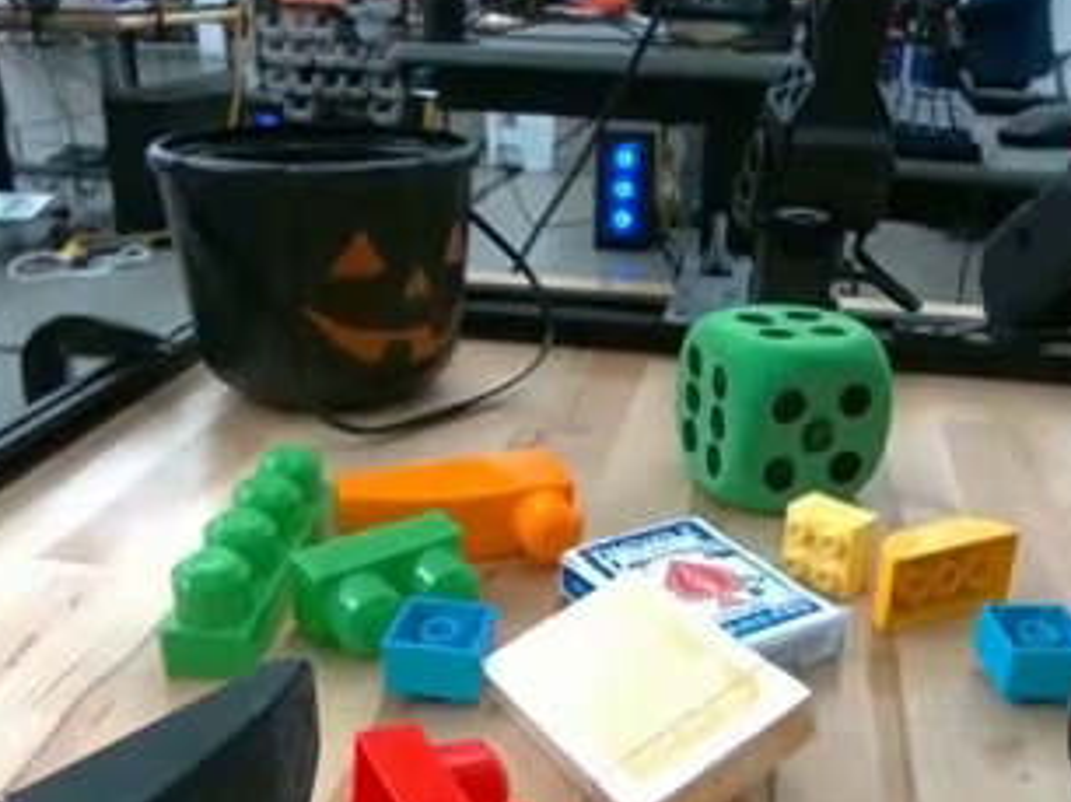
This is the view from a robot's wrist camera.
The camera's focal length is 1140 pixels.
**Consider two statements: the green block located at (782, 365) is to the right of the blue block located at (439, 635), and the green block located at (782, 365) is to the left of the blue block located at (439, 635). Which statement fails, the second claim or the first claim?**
The second claim.

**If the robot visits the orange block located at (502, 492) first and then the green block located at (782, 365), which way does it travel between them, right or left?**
Right.

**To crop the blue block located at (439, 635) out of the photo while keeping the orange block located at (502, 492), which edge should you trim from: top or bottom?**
Bottom.

